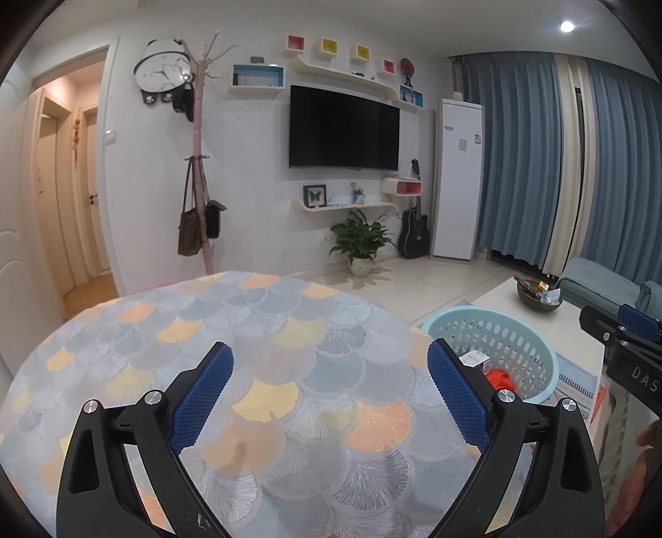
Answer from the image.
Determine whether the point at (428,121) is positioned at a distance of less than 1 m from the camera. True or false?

False

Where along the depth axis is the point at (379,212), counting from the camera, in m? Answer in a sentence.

Measured from the camera, the point at (379,212) is 2.31 m away.

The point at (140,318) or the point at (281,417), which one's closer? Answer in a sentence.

Of the point at (281,417) and the point at (140,318), the shallower in depth is the point at (281,417).

